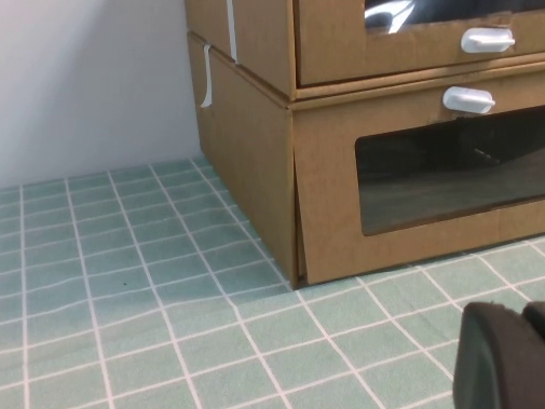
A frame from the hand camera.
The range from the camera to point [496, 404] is 8.6 cm.
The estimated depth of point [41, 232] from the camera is 60.5 cm.
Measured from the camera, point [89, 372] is 41.5 cm away.
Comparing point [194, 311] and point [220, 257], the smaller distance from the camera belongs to point [194, 311].
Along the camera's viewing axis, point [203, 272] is 52.3 cm out.
